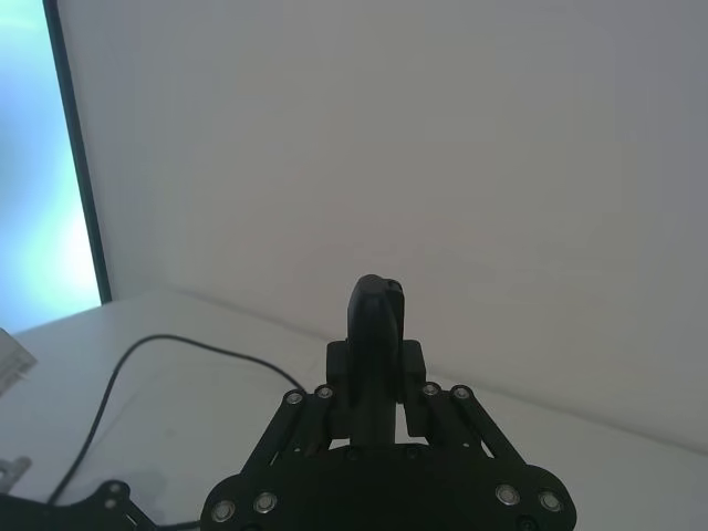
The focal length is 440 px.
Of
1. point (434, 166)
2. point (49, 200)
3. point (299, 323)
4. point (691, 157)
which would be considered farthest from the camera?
point (49, 200)

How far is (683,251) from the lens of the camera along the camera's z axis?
365 millimetres

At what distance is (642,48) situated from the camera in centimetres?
33.3

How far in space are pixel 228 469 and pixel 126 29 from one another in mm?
606

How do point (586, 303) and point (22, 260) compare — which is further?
point (22, 260)

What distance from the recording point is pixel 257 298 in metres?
0.648

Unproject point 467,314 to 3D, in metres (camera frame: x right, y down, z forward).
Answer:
(0.124, 0.055, 0.483)

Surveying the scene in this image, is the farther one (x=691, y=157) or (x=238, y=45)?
(x=238, y=45)

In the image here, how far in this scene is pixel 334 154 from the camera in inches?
19.60

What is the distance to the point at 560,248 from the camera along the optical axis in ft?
1.348

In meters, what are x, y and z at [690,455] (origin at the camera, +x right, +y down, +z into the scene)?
(0.315, 0.179, 0.406)

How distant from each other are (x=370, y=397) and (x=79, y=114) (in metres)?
0.810

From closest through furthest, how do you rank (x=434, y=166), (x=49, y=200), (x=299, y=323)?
1. (x=434, y=166)
2. (x=299, y=323)
3. (x=49, y=200)

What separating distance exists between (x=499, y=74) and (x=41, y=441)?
545 mm

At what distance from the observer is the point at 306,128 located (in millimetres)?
506

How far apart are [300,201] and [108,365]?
308mm

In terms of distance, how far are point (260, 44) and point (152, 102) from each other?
0.225 meters

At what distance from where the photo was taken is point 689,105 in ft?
1.079

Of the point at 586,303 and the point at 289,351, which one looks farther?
the point at 289,351

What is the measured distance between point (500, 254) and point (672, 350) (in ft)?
0.572

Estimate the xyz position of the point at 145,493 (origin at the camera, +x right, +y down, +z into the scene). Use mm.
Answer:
(-169, 183, 345)

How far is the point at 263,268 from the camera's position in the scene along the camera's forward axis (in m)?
0.618

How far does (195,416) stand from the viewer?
0.428m
